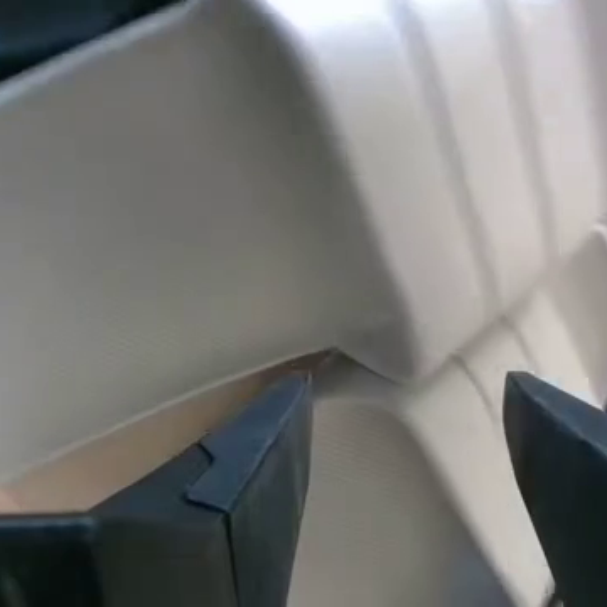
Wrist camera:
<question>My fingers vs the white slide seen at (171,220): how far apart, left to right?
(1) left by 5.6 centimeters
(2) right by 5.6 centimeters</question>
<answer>(1) left by 5.6 centimeters</answer>
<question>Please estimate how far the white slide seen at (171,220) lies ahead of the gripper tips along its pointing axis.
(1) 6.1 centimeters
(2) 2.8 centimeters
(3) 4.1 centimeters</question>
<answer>(2) 2.8 centimeters</answer>
